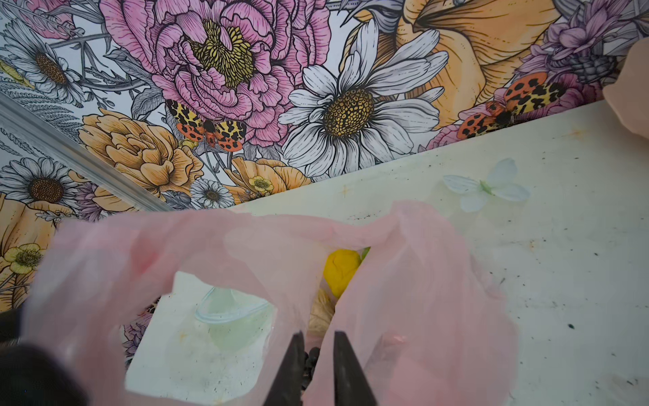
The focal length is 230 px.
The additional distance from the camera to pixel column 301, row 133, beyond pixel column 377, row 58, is 11.8 centimetres.
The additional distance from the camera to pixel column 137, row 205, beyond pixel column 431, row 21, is 35.0 centimetres.
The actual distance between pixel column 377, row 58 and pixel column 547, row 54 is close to 24.3 centimetres.
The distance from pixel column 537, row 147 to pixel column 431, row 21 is 24.9 centimetres.
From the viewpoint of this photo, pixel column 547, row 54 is 33.2 centimetres away.
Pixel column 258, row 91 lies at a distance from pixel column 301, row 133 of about 10.7 centimetres.
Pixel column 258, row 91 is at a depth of 41.1 centimetres.
